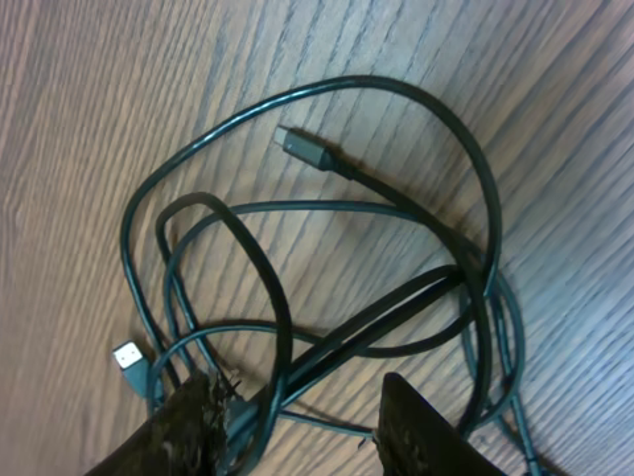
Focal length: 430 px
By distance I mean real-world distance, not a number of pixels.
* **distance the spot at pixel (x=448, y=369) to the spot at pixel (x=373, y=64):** 146mm.
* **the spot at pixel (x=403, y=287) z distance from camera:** 192mm.
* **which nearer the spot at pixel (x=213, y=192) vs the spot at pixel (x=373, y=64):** The spot at pixel (x=373, y=64).
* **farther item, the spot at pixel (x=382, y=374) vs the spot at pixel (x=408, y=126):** The spot at pixel (x=382, y=374).
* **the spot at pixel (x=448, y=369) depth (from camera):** 211mm.
